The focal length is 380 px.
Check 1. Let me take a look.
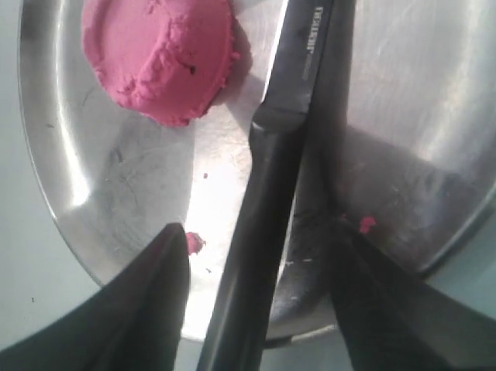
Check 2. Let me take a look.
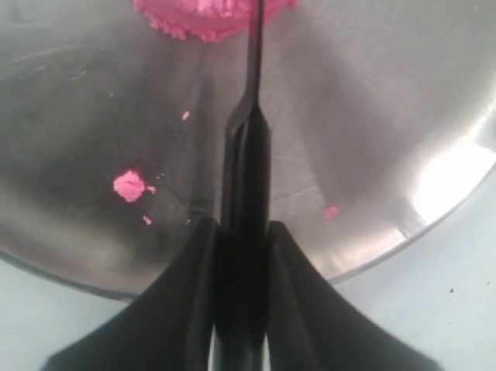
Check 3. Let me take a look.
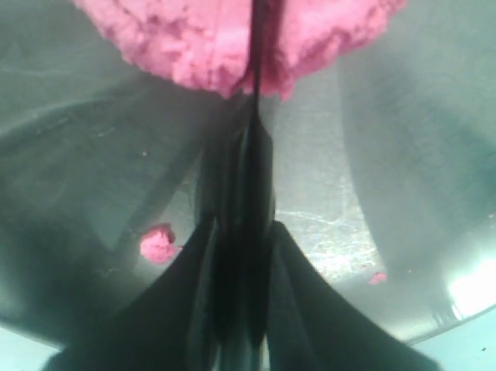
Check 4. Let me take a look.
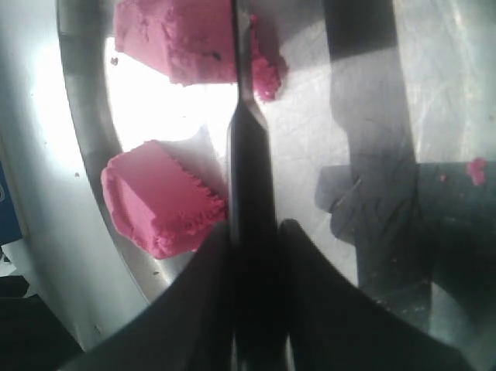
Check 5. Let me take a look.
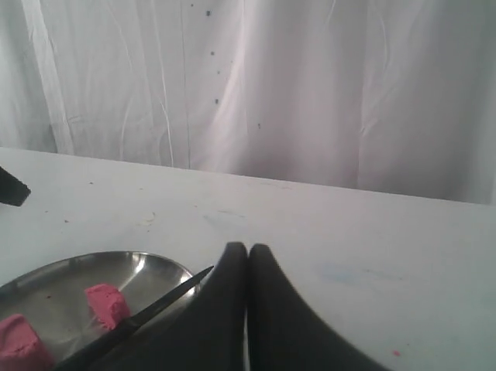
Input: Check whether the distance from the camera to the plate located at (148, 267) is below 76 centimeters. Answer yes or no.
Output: Yes.
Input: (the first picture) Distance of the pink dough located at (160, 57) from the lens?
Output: Approximately 15.3 centimeters.
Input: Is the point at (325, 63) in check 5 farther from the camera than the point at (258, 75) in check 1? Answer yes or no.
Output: Yes.
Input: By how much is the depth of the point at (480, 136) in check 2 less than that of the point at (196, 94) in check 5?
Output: 67.9 centimeters.
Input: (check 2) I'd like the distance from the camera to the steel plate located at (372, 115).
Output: Approximately 15.4 centimeters.
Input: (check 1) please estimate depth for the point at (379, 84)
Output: Approximately 13.0 centimeters.
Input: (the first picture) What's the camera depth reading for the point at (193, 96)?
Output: Approximately 16.6 centimeters.
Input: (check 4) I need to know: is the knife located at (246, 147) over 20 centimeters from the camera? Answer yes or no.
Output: No.
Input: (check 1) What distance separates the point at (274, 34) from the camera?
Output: Approximately 15.3 centimeters.
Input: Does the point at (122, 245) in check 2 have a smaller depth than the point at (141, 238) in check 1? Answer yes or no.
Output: Yes.
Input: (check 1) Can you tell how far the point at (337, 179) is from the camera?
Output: Approximately 13.6 centimeters.
